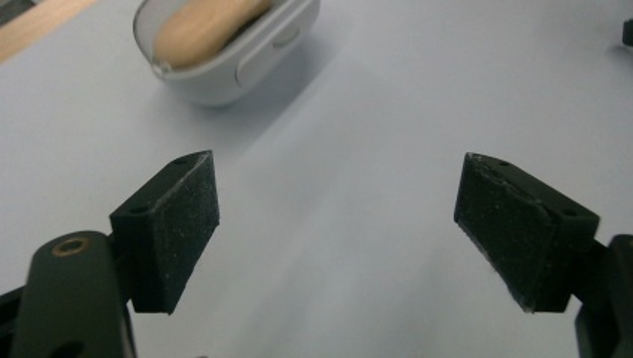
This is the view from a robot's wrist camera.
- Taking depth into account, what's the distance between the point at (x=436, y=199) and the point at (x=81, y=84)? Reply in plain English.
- My estimate is 10.9 inches.
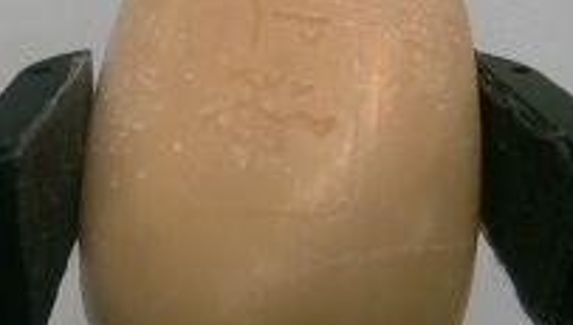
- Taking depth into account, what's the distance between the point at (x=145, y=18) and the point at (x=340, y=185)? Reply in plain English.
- My estimate is 1.5 inches.
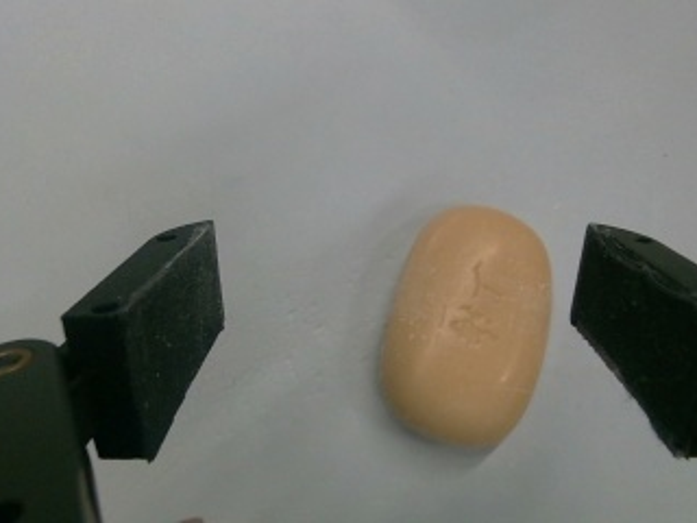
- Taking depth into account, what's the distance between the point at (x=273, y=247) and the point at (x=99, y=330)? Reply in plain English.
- My estimate is 5.1 inches.
